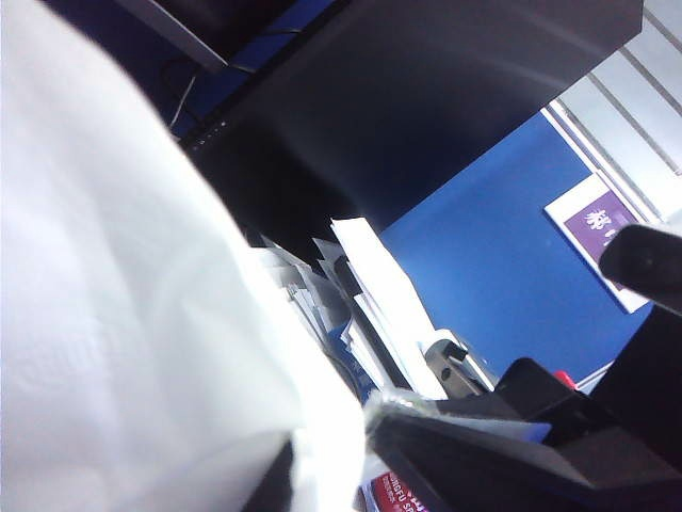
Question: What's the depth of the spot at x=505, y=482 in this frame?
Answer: 125 millimetres.

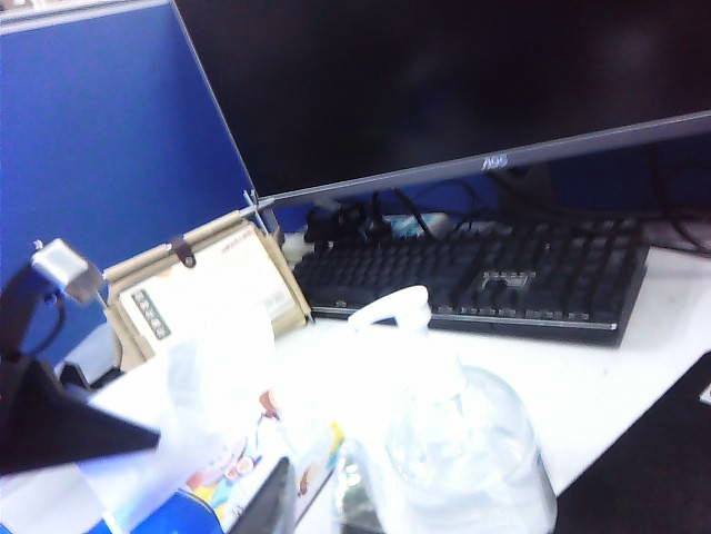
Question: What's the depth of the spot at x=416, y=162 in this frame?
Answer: 524 millimetres.

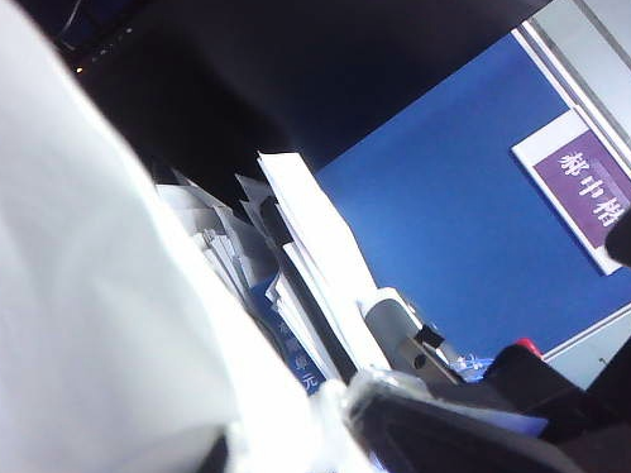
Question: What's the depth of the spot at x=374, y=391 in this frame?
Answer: 136 millimetres.

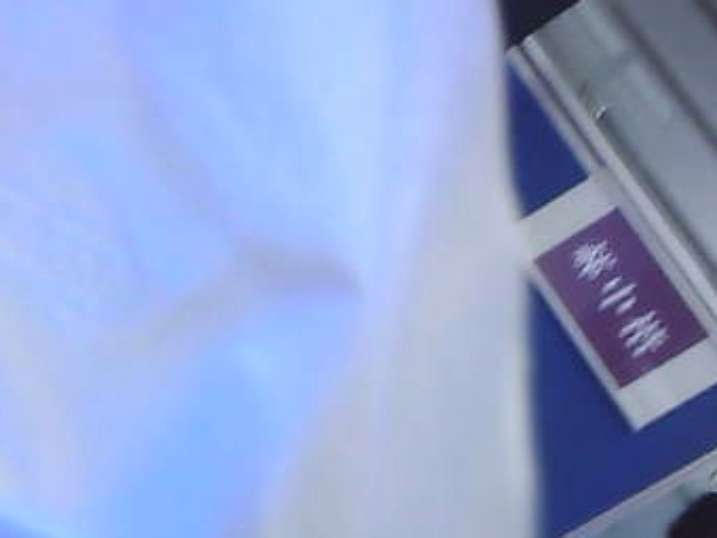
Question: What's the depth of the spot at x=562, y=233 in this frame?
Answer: 722 millimetres.

